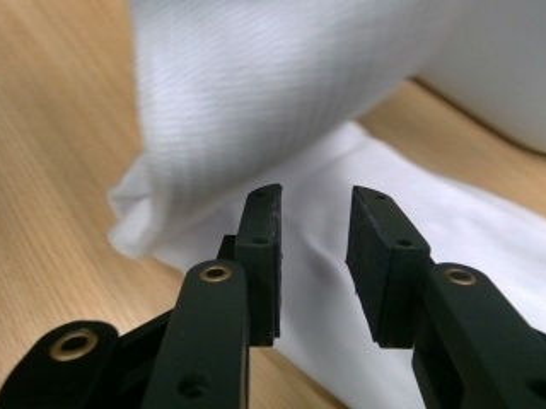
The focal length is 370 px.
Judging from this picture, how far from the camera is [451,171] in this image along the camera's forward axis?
0.145m

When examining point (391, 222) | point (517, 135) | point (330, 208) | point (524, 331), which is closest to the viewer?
point (524, 331)

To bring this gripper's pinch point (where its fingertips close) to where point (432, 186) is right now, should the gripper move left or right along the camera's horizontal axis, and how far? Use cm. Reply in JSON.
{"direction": "right", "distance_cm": 4.8}

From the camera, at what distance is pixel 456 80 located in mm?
148

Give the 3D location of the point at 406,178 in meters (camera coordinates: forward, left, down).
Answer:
(0.139, -0.051, -0.010)

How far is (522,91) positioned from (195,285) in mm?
132

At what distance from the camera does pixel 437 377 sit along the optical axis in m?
0.061

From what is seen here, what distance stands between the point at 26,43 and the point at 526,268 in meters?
0.246

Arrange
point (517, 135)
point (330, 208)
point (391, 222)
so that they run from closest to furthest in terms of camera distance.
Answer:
point (391, 222)
point (330, 208)
point (517, 135)

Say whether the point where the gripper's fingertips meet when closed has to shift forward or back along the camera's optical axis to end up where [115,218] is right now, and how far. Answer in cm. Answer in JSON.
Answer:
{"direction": "forward", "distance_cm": 2.9}

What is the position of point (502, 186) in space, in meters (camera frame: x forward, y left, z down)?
(0.140, -0.089, -0.007)

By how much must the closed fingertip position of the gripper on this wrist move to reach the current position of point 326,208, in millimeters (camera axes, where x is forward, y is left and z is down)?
(10, -5, -5)

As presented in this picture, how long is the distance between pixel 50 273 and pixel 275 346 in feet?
0.271

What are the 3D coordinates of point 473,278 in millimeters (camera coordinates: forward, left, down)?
(66, -37, 14)

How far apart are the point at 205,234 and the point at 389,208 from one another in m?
0.059

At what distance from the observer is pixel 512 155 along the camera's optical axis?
0.482 feet

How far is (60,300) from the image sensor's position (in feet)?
0.416

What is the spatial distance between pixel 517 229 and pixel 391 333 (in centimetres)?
8.9

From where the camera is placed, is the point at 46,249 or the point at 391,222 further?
the point at 46,249

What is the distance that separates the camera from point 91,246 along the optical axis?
13.6cm

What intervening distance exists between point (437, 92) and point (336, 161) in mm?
68

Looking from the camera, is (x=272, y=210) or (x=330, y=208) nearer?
(x=272, y=210)

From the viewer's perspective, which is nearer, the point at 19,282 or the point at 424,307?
the point at 424,307

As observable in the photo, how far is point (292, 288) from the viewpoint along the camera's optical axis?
109 mm

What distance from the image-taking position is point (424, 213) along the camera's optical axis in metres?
0.130

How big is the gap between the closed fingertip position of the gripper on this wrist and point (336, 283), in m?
0.018

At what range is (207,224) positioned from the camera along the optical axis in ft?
0.395
